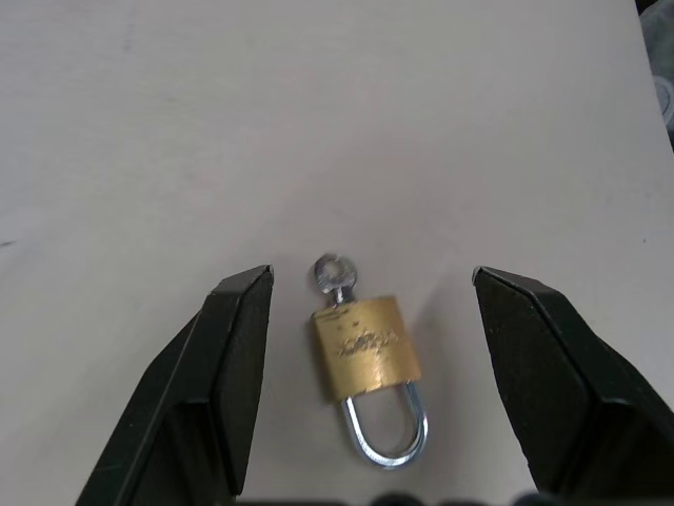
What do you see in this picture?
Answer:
A small brass-coloured padlock with a key in it lies on a pale surface between your two black gripper fingers.
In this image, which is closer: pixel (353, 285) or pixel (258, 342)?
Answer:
pixel (258, 342)
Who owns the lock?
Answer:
Can't tell from the photo.
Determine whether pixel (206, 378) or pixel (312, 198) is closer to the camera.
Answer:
pixel (206, 378)
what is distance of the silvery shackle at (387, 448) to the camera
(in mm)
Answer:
104mm
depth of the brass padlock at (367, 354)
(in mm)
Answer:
101mm
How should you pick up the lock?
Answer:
Close your fingers gently on the sides of its body, keeping clear of the part sticking out of its end.
